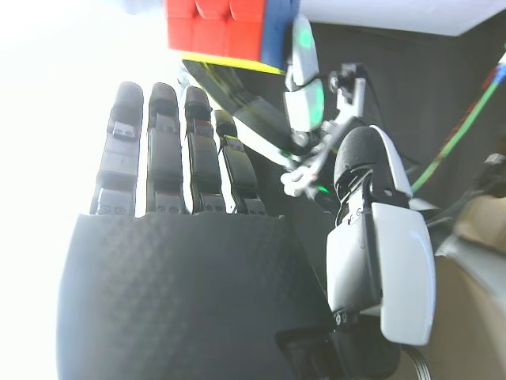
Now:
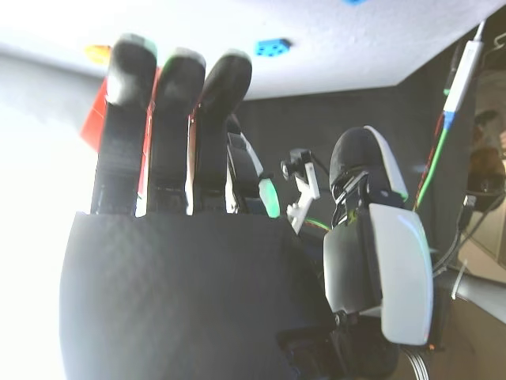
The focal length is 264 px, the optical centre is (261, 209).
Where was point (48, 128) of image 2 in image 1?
out of view
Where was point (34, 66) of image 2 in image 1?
out of view
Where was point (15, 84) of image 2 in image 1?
out of view
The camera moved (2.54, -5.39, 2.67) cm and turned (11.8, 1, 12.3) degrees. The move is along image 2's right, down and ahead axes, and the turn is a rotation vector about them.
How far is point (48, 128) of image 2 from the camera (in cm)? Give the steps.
Same point in image 1: out of view, so can't triangulate
Depth ≈ 38.3 cm
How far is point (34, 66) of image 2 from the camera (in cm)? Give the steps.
Same point in image 1: out of view, so can't triangulate
Depth ≈ 36.3 cm
